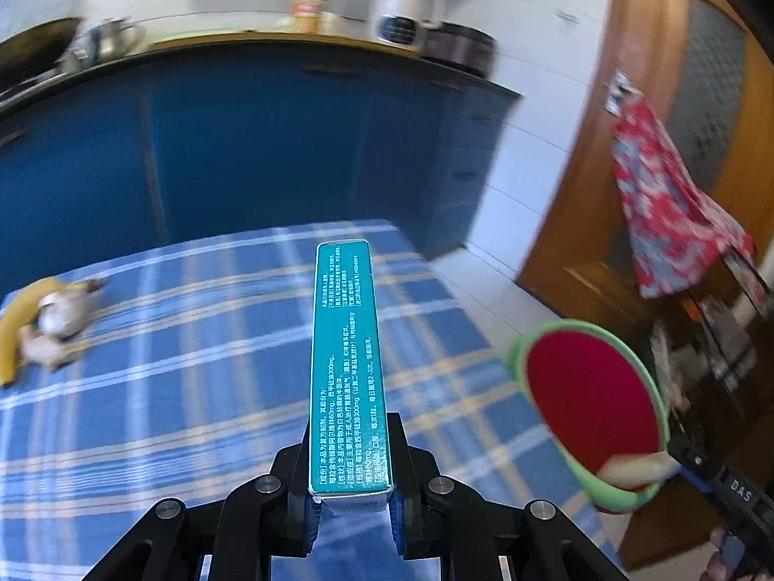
the teal box real width (inches): 0.8
the teal box depth (from camera) (inches): 3.7
